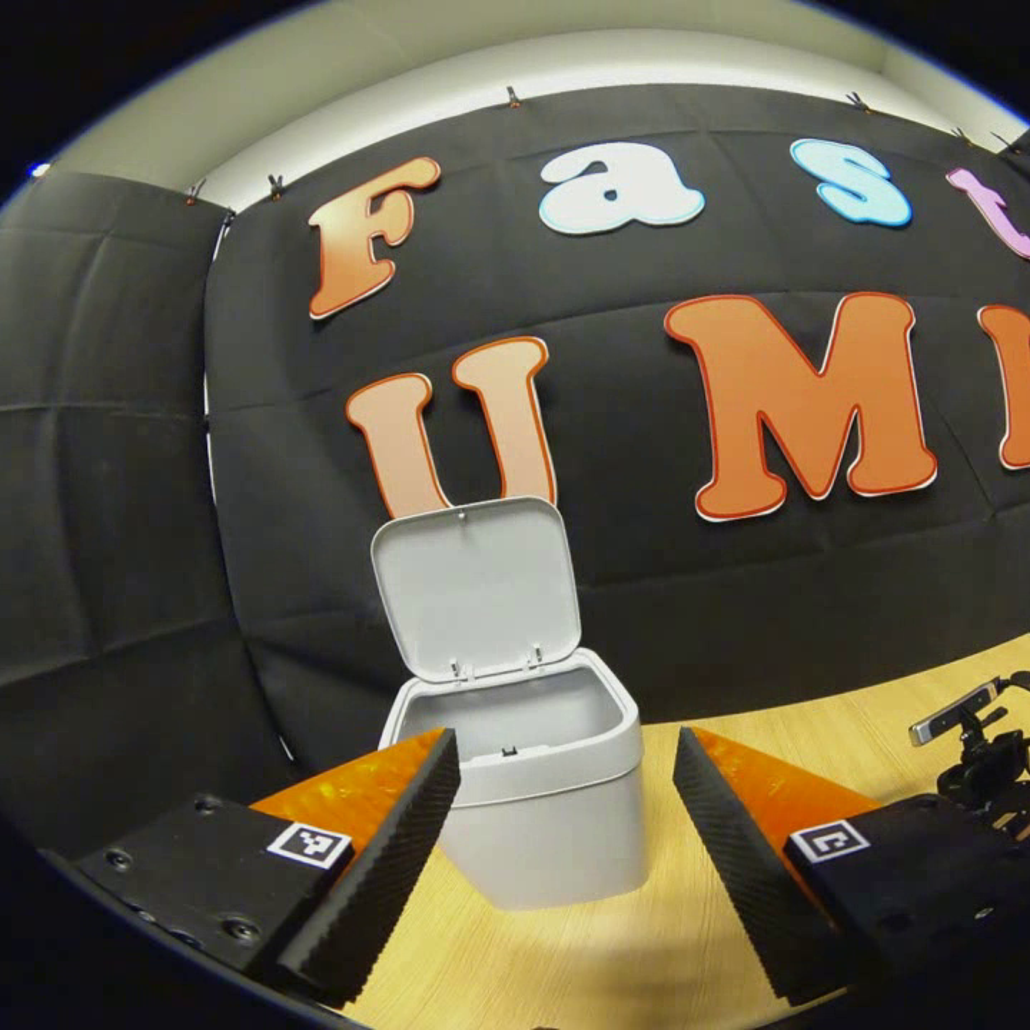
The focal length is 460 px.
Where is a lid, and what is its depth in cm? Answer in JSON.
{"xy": [475, 562], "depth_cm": 46.7}
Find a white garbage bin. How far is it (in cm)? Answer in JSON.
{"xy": [532, 703], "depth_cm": 49.8}
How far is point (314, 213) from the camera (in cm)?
61.3
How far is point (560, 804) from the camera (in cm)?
29.5
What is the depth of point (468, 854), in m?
0.299
